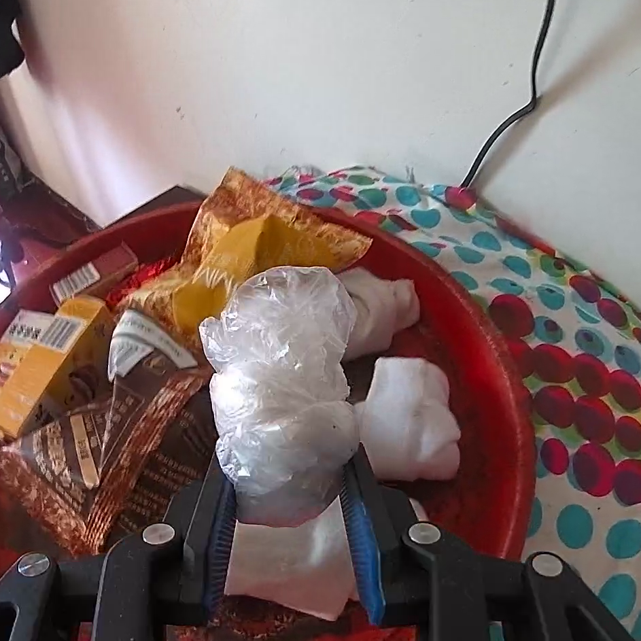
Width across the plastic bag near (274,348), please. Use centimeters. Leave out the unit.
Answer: 3.6
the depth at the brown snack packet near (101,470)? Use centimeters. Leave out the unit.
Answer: 13.2
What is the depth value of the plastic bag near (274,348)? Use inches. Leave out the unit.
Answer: 4.4
